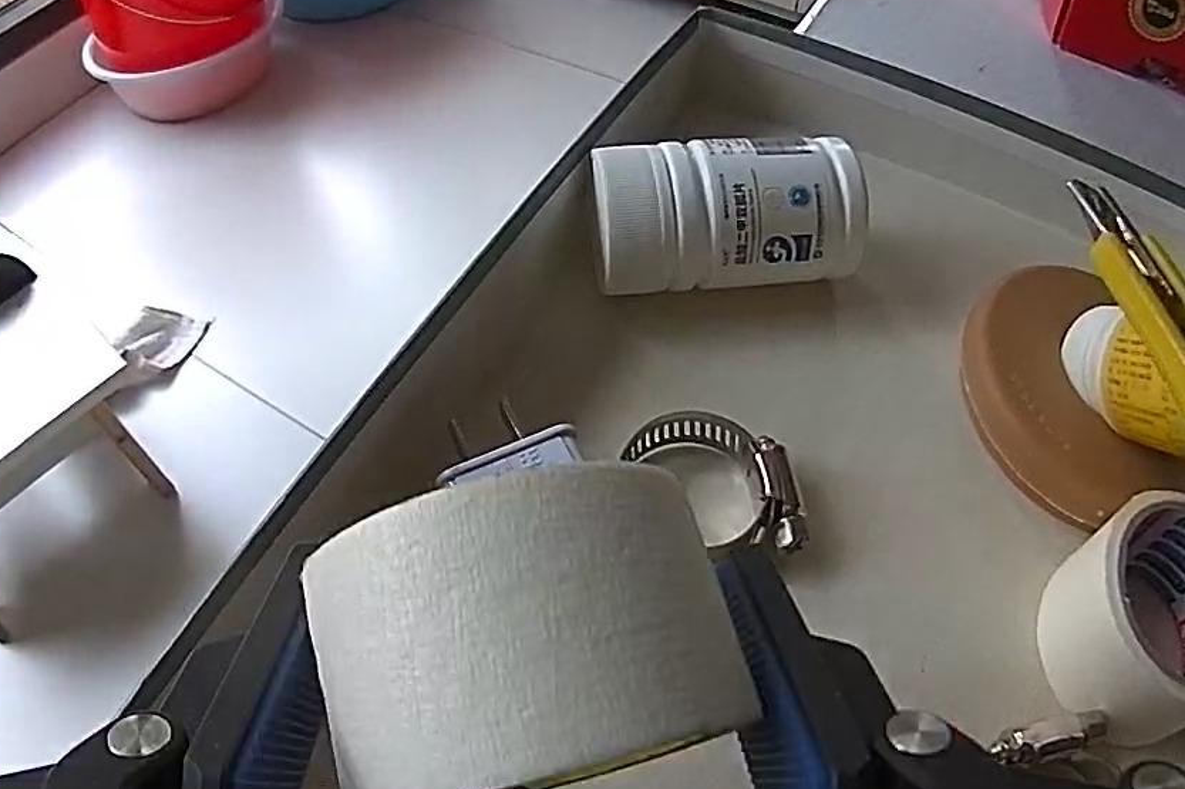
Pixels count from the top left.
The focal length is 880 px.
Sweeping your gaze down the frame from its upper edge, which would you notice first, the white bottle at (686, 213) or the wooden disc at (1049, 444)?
The white bottle
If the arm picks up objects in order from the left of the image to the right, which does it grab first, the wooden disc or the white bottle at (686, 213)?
The white bottle
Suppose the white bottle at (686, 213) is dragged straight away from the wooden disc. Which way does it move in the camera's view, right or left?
Left
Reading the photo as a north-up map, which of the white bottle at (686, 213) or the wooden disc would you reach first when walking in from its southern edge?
The wooden disc
